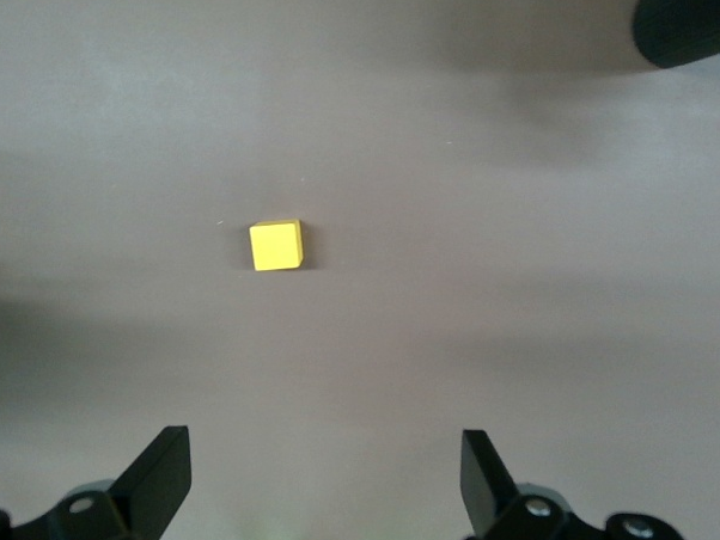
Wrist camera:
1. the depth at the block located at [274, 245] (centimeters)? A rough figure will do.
51
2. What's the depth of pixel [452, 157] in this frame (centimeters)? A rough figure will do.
53
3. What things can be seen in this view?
A small yellow cube, two black gripper fingers, and part of a dark rounded object on a grey surface.
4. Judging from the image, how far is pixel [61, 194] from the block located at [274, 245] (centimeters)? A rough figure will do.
27
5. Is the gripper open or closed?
It is open.
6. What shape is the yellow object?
The yellow object is shaped like a cube.
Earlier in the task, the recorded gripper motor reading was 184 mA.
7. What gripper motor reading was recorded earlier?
184 mA
